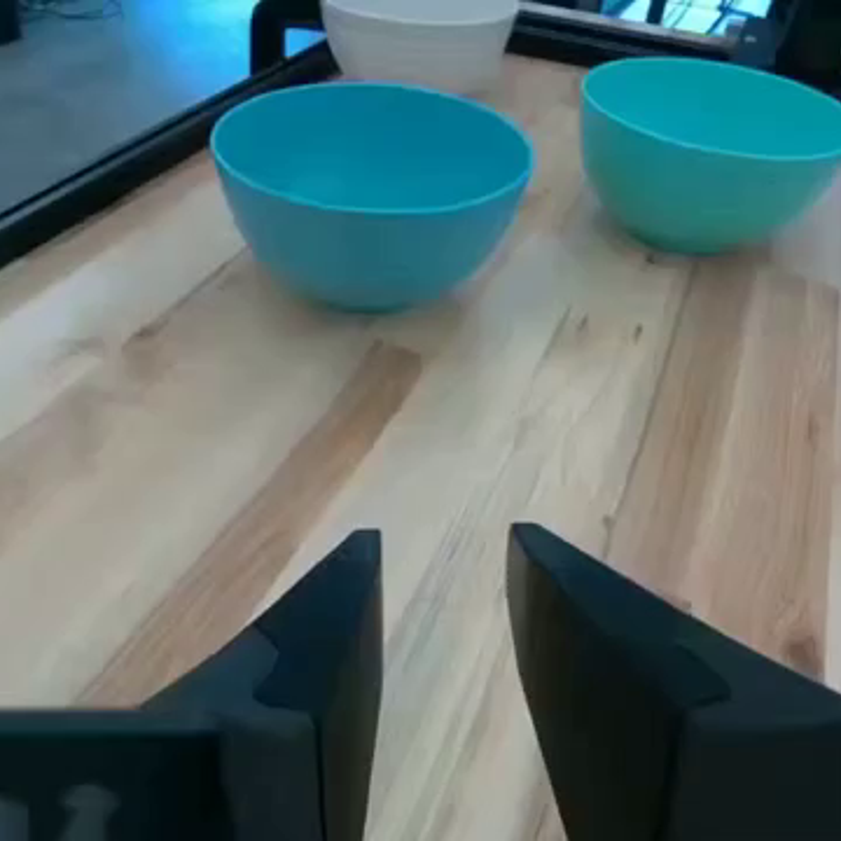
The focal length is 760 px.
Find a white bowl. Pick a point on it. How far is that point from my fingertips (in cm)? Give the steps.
Where the fingertips would meet: pixel (442, 560), depth ≈ 11.0 cm
White bowl: pixel (424, 43), depth ≈ 52.4 cm
Forward = object depth - fingertip depth = 52.4 - 11.0 = 41.4 cm
Right of the fingertips ≈ 2.6 cm
Down from the fingertips ≈ -28.7 cm
Distance = √(forward² + right² + down²) = √(41.4² + 2.6² + (-28.7)²) = 50.4 cm
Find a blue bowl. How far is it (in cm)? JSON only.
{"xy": [372, 171], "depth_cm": 41.8}
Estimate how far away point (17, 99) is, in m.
2.75
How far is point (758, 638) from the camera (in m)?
0.25
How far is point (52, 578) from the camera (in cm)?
25.5
